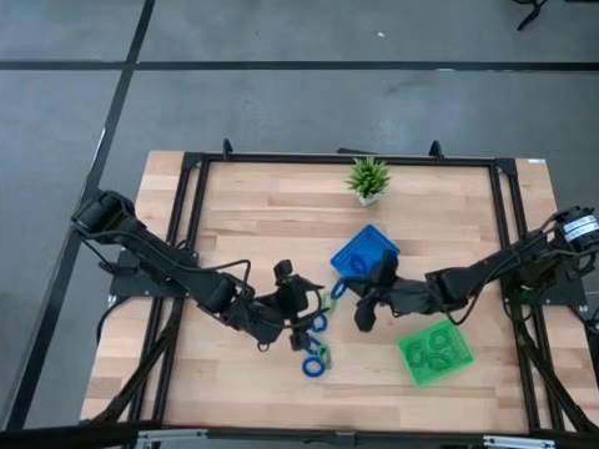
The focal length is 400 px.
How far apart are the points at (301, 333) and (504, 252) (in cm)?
41.0
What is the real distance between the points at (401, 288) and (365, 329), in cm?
14.4
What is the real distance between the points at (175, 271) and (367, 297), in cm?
38.8
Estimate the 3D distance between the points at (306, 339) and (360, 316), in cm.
11.7
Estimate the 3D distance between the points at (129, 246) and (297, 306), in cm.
30.4
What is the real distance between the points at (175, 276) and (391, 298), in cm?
42.1
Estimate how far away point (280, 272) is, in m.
0.817
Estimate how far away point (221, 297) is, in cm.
71.3
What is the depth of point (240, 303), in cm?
71.4
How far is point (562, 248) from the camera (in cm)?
74.2
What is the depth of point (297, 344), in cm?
77.4
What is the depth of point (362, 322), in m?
0.804
